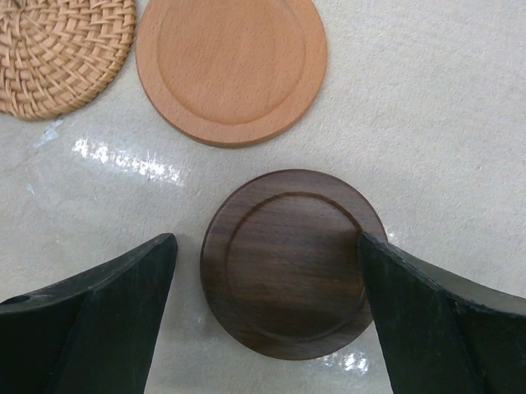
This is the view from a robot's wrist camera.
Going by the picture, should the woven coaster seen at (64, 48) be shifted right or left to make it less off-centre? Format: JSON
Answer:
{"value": "right"}
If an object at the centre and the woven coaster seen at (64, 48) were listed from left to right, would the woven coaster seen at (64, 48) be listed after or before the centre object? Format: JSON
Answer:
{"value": "before"}
